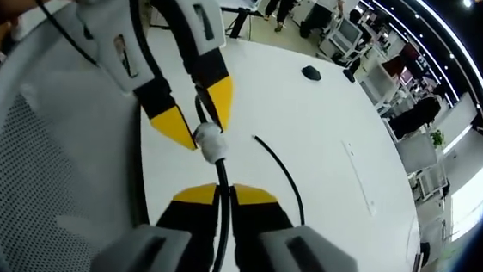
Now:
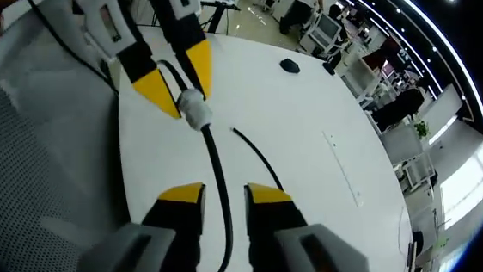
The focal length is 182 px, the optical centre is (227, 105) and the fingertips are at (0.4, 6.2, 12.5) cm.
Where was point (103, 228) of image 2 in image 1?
[120, 224]
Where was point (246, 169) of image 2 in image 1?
[266, 177]
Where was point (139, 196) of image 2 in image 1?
[156, 195]
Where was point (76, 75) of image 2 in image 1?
[95, 76]
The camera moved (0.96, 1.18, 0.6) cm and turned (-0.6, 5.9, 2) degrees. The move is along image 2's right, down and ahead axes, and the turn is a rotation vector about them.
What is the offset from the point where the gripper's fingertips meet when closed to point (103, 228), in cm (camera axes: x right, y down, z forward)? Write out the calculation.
In image 1: (120, 224)
Lens distortion: too large to triangulate
Depth by eye ≈ 16.2 cm
Right of the camera ≈ -17.0 cm
Down from the camera ≈ 16.9 cm
Offset = (right, down, depth) - fingertips = (-17.0, 16.9, 16.2) - (0.4, 6.2, 12.5) = (-17.4, 10.7, 3.7) cm
Would closing now pinch that exact spot? no
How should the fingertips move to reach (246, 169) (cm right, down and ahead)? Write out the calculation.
In image 1: (266, 177)
Lens distortion: small
Corrected for the turn = (266, 177) rotated by (0.6, -5.9, -2) degrees = (249, 173)
Parallax in y = 173 - 169 = 4 px, too small to triangulate
Depth by eye ≈ 34.2 cm
Right of the camera ≈ 3.8 cm
Down from the camera ≈ 12.6 cm
Offset = (right, down, depth) - fingertips = (3.8, 12.6, 34.2) - (0.4, 6.2, 12.5) = (3.4, 6.4, 21.7) cm
Would closing now pinch that exact spot? no
